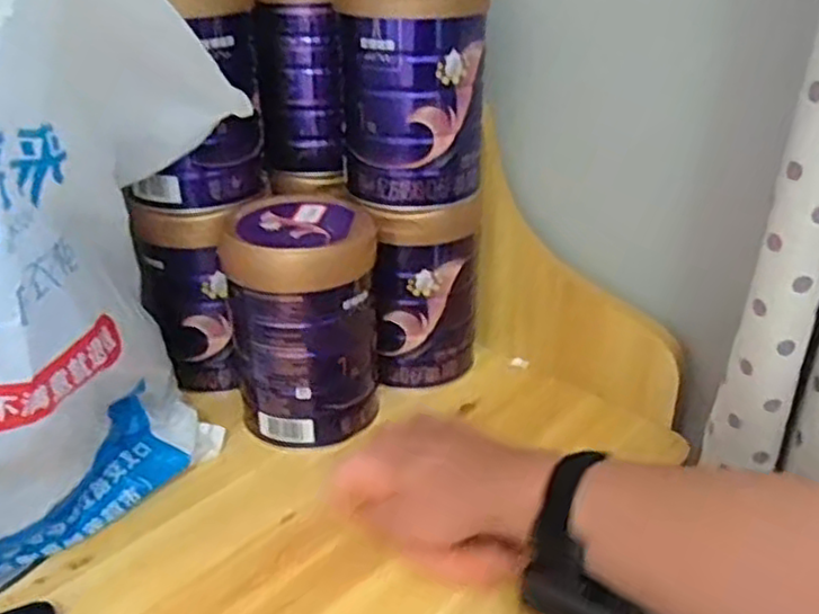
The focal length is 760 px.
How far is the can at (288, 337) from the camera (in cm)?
68.1
